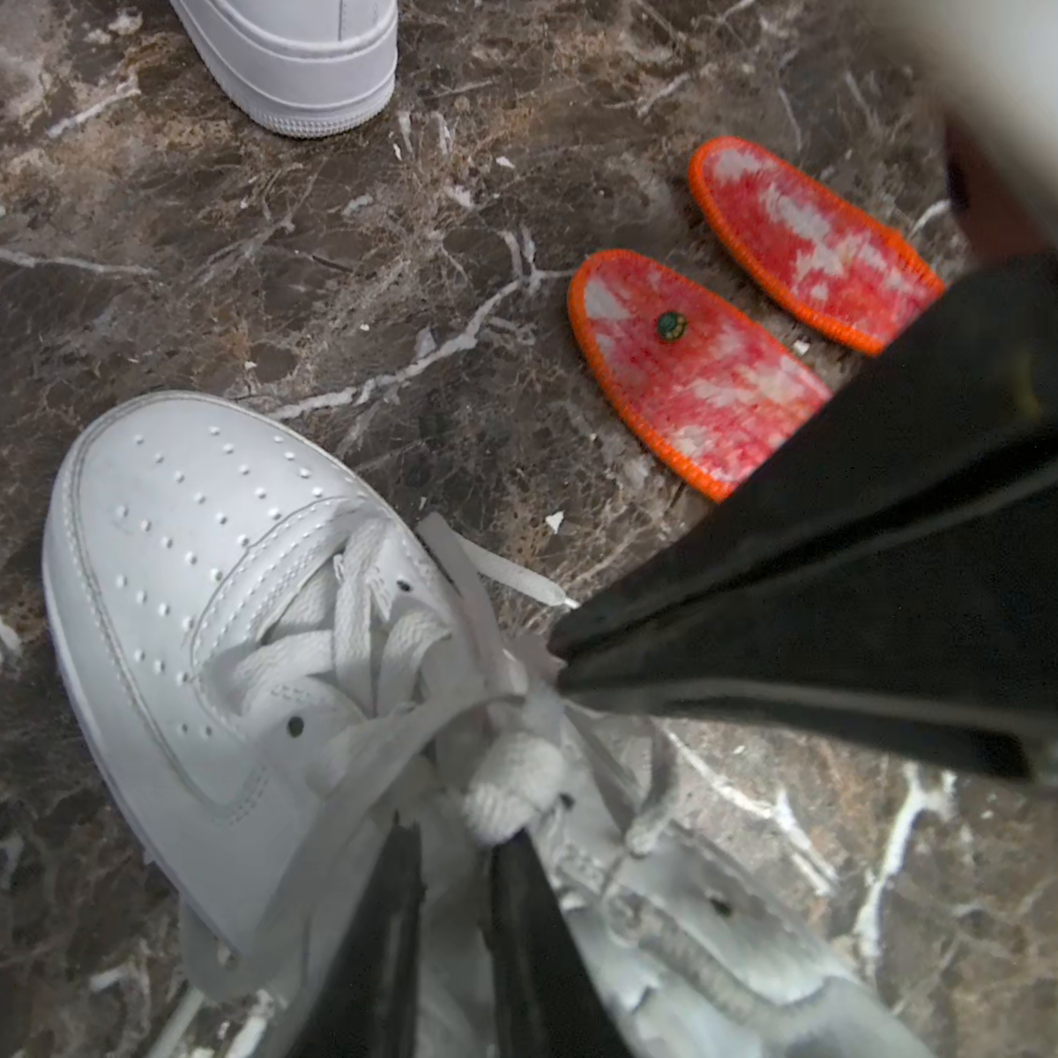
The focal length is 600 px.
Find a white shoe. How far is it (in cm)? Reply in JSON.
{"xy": [301, 60], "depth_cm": 22.6}
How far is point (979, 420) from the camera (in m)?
0.061
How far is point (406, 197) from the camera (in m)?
0.259
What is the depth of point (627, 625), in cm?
9.4
